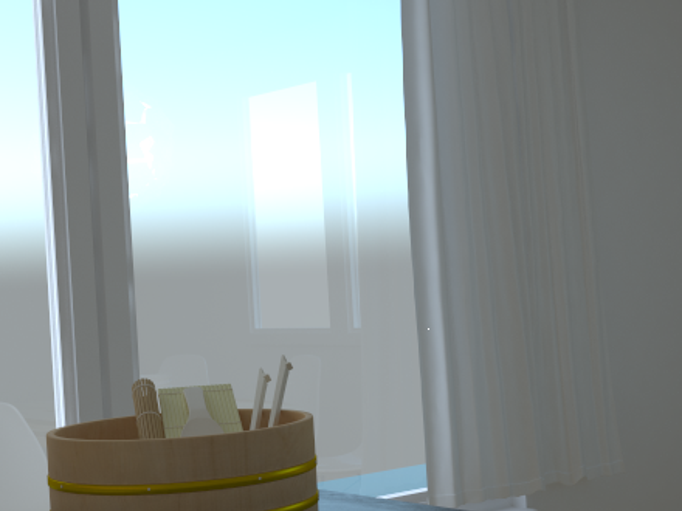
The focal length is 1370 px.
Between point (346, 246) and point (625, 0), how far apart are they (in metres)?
1.40

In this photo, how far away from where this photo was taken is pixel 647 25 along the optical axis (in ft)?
15.1

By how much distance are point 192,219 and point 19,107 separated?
54 cm

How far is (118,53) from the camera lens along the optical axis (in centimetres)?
345

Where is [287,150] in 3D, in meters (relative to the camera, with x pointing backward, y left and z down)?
(-3.77, 0.15, -0.29)

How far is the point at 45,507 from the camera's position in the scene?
10.8 ft

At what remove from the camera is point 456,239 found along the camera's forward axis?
3.91 meters

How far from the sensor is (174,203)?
140 inches

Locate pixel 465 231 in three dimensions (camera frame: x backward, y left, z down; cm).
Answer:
(-390, -36, -7)

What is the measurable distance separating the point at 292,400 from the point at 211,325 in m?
0.33

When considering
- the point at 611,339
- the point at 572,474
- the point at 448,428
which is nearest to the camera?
the point at 448,428

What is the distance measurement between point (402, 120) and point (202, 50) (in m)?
0.70

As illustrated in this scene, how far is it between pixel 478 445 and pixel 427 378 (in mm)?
237

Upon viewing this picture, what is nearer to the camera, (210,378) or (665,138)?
(210,378)

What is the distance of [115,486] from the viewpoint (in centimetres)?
177

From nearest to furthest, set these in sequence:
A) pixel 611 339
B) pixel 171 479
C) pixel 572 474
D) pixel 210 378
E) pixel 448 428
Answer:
1. pixel 171 479
2. pixel 210 378
3. pixel 448 428
4. pixel 572 474
5. pixel 611 339

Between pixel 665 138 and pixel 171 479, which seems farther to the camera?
pixel 665 138

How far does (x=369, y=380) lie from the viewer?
391 centimetres

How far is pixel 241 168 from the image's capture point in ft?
12.1

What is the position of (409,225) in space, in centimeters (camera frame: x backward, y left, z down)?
(-388, -20, -9)

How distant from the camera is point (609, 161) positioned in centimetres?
445

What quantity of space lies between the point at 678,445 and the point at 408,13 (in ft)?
5.82

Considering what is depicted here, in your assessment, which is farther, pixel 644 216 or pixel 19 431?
pixel 644 216
